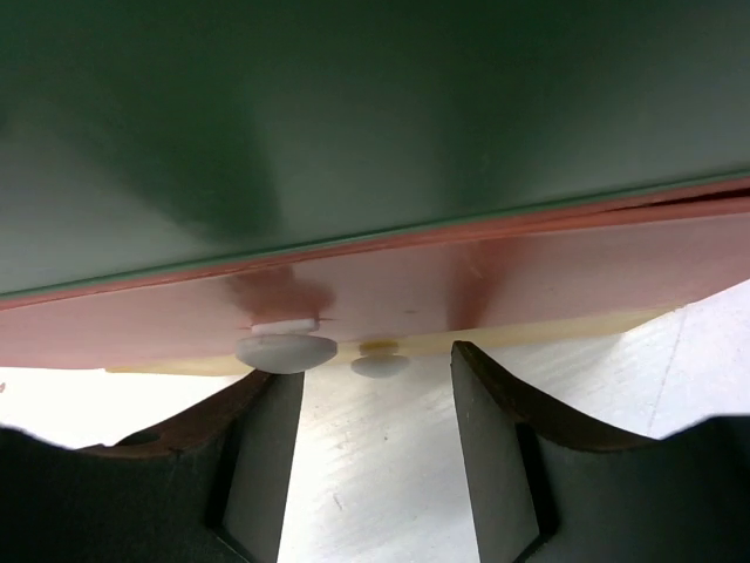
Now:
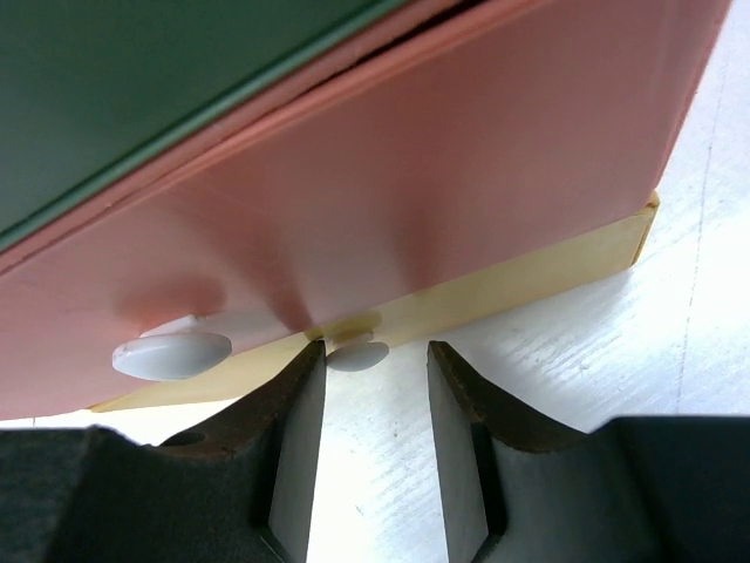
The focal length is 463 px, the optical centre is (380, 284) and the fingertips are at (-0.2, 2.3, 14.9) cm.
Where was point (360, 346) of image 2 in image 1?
[384, 357]
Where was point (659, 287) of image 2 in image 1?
[643, 352]
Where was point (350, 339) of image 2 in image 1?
[377, 350]
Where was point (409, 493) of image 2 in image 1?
[391, 494]
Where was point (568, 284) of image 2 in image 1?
[571, 333]
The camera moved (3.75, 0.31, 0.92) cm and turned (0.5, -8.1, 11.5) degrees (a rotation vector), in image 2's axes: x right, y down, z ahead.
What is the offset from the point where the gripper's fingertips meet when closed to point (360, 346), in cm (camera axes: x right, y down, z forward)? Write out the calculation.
Same point in image 1: (384, 357)
Lens distortion: small
Without the rotation = (384, 357) rotated by (-0.5, 8.1, -11.5) degrees = (465, 353)
Disparity in x = 465 − 360 = 105 px
Pixels from centre = 465 − 380 = 85 px
Depth = (focal length × move right − pixels from centre × move ahead) / disparity = (463 × 3.75 − 85 × 0.92) / 105 = (1736.25 − 78.2) / 105 = 1658.05 / 105 = 15.8 cm
Right of the camera = (x − centre x) × depth / focal length = (360 − 380) × 15.8 / 463 = -0.7 cm
Down from the camera = (y − centre y) × depth / focal length = (346 − 284) × 15.8 / 463 = 2.1 cm
From the fingertips = (right, down, depth) − fingertips = (-0.7, 2.1, 15.8) − (-0.2, 2.3, 14.9) = (-0.5, -0.2, 0.9) cm
Between the fingers? maybe
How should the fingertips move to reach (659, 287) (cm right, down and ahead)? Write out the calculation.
Same point in image 1: (643, 352)
Lens distortion: small
Without the rotation = (643, 352) rotated by (-0.5, 8.1, -11.5) degrees = (748, 297)
Disparity in x = 748 − 659 = 89 px
Pixels from centre = 748 − 380 = 368 px
Depth = (focal length × move right − pixels from centre × move ahead) / disparity = (463 × 3.75 − 368 × 0.92) / 89 = (1736.25 − 338.56) / 89 = 1397.69 / 89 = 15.7 cm
Right of the camera = (x − centre x) × depth / focal length = (659 − 380) × 15.7 / 463 = 9.5 cm
Down from the camera = (y − centre y) × depth / focal length = (287 − 284) × 15.7 / 463 = 0.1 cm
From the fingertips = (right, down, depth) − fingertips = (9.5, 0.1, 15.7) − (-0.2, 2.3, 14.9) = (9.7, -2.2, 0.8) cm
Between the fingers? no
